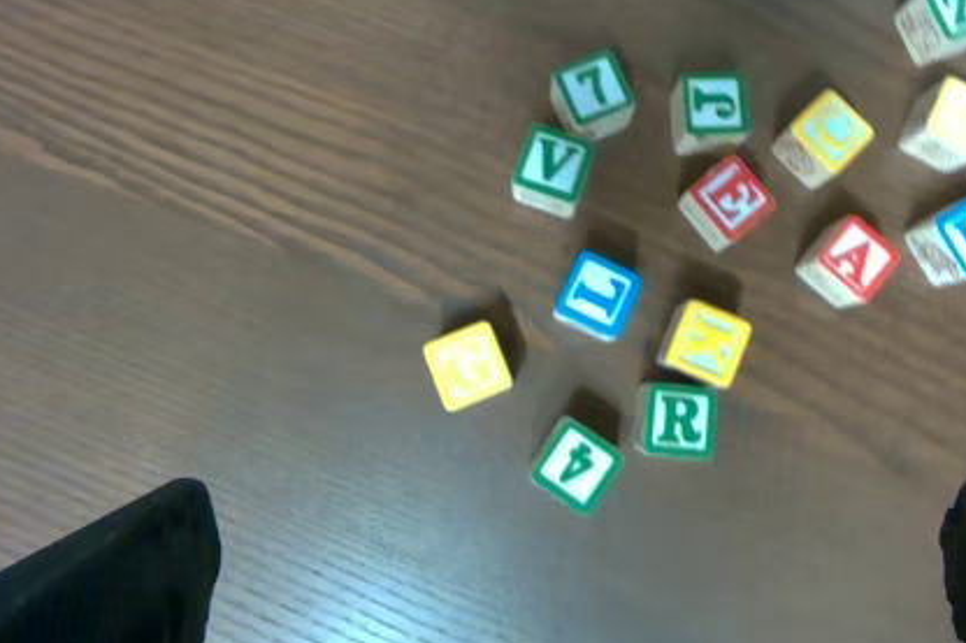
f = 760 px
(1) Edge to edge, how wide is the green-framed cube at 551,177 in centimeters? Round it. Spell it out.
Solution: Three centimetres.
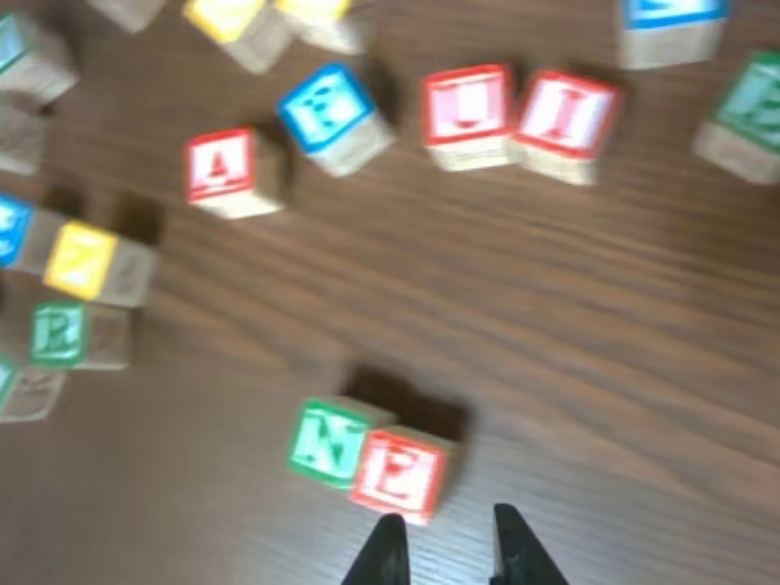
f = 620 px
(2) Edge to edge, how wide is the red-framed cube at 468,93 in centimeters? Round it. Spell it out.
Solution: Four centimetres.
